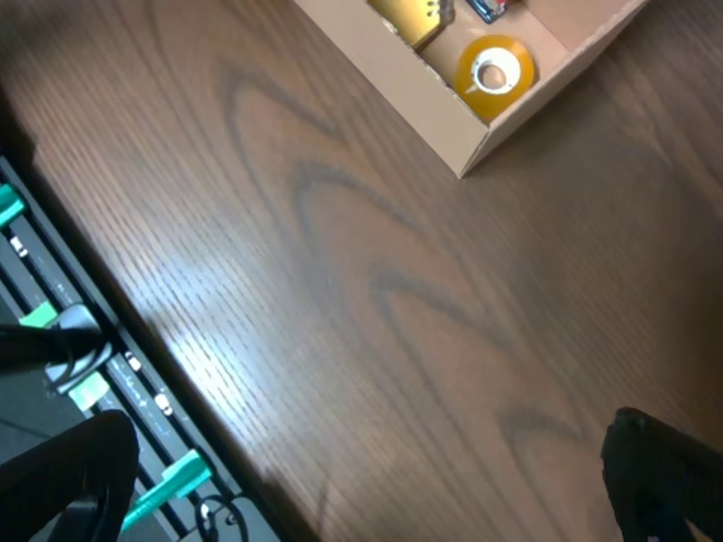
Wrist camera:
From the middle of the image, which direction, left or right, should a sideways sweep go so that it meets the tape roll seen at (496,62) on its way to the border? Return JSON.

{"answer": "right"}

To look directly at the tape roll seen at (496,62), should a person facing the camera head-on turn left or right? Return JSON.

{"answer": "left"}

